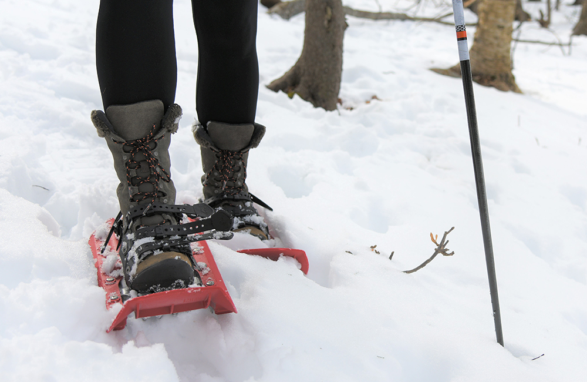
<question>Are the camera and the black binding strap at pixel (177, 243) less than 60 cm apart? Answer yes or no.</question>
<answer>no</answer>
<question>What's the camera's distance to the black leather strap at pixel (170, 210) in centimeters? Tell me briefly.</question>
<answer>94.0 cm, roughly.</answer>
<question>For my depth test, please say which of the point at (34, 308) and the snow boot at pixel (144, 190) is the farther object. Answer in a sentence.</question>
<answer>The snow boot at pixel (144, 190) sits farther back.</answer>
